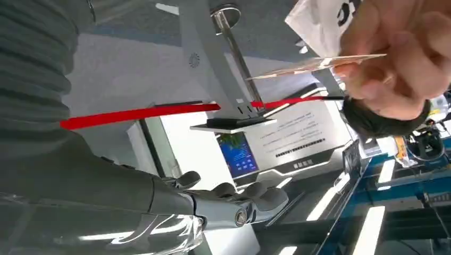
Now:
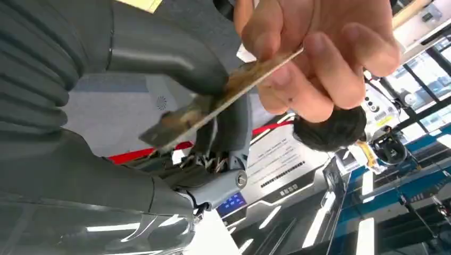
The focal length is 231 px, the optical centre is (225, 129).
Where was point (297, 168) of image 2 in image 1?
[315, 144]
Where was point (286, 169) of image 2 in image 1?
[304, 144]
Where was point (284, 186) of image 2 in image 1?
[299, 160]
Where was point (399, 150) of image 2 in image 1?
[436, 147]
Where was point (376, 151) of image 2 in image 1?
[409, 143]
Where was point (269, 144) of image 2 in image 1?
[292, 116]
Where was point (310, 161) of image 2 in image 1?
[331, 139]
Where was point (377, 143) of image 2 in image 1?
[413, 135]
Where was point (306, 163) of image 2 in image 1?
[325, 141]
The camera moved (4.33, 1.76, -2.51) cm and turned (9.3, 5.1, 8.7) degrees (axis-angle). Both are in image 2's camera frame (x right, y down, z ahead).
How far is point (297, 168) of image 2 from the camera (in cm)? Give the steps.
In image 1: (315, 144)
Lens distortion: small
Without the rotation = (315, 144) rotated by (-9.3, -5.1, -8.7) degrees = (298, 169)
Parallax in x = 298 - 297 = 1 px, too small to triangulate
Estimated depth ≈ 776.6 cm
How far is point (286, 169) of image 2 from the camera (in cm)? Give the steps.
In image 1: (304, 144)
Lens distortion: small
Without the rotation = (304, 144) rotated by (-9.3, -5.1, -8.7) degrees = (287, 171)
Parallax in y = 171 - 169 = 2 px, too small to triangulate
Estimated depth ≈ 790.4 cm
